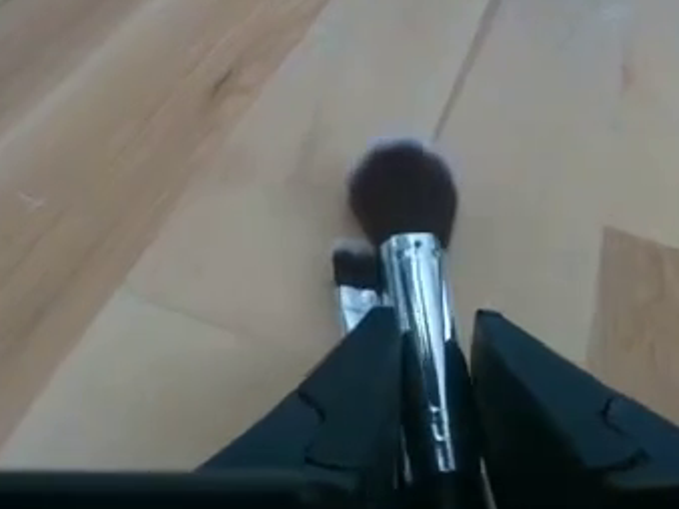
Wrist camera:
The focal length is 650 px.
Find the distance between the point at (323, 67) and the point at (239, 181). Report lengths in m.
Roughly 0.041 metres in a straight line.
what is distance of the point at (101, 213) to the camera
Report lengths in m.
I'd say 0.124 metres.
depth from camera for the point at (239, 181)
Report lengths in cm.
13.1 centimetres from the camera.
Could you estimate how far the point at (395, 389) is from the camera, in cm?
Estimated at 8.3 centimetres.
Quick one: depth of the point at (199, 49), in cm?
The camera is 15.4 centimetres from the point at (199, 49).
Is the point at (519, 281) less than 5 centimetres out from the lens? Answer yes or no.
No.
